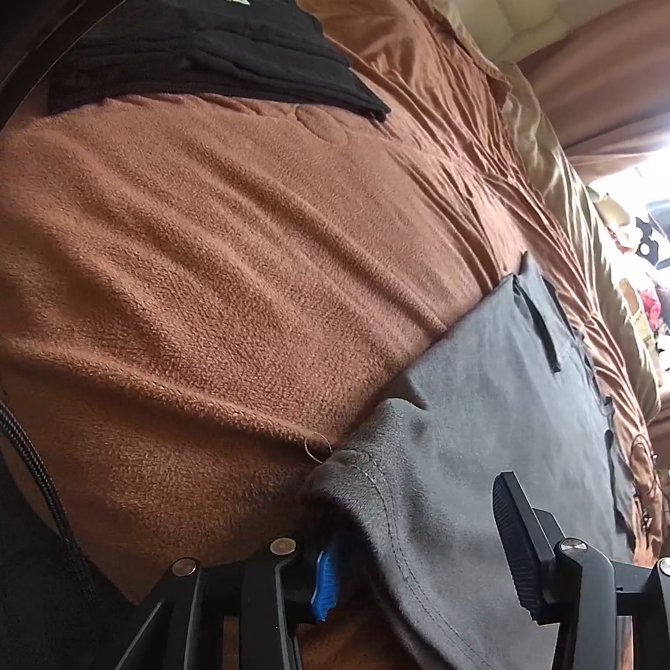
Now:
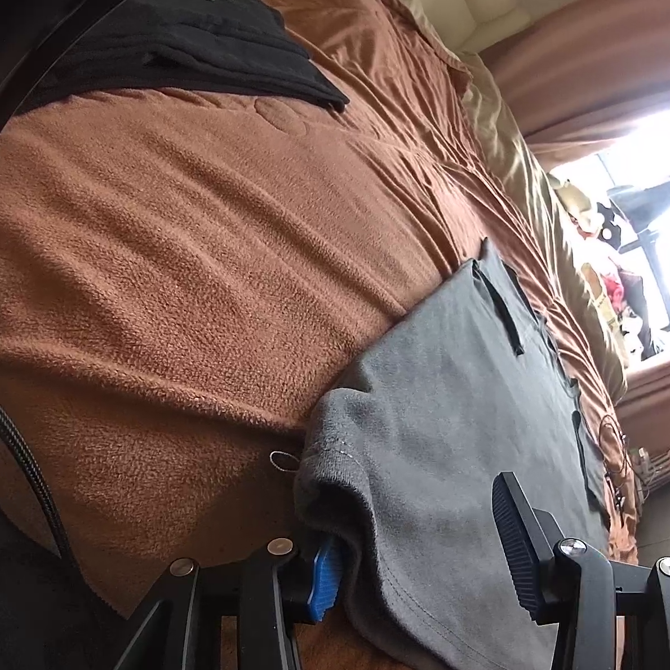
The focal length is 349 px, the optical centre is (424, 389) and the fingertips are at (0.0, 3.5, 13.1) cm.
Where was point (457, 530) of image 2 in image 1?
[486, 549]
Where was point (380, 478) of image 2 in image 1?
[420, 496]
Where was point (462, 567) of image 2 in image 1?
[488, 586]
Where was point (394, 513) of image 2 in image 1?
[433, 532]
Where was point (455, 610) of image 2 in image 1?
[477, 628]
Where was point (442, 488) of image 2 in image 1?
[475, 507]
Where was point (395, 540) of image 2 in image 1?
[430, 557]
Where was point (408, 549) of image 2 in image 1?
[442, 567]
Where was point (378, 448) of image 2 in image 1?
[420, 465]
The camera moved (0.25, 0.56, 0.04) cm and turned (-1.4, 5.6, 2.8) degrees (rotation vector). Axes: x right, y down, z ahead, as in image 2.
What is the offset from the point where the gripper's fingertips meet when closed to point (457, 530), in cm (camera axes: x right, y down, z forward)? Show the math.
Match in image 1: (486, 549)
Lens distortion: too large to triangulate
Estimated depth ~ 17.7 cm
Right of the camera ~ 1.8 cm
Down from the camera ~ 7.6 cm
Offset = (right, down, depth) - fingertips = (1.8, 7.6, 17.7) - (0.0, 3.5, 13.1) = (1.8, 4.1, 4.6) cm
Between the fingers? no
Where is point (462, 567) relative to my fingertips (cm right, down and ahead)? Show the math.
Match in image 1: (488, 586)
Lens distortion: too large to triangulate
Estimated depth ~ 16.8 cm
Right of the camera ~ 2.0 cm
Down from the camera ~ 9.5 cm
Offset = (right, down, depth) - fingertips = (2.0, 9.5, 16.8) - (0.0, 3.5, 13.1) = (2.0, 6.0, 3.7) cm
Between the fingers? no
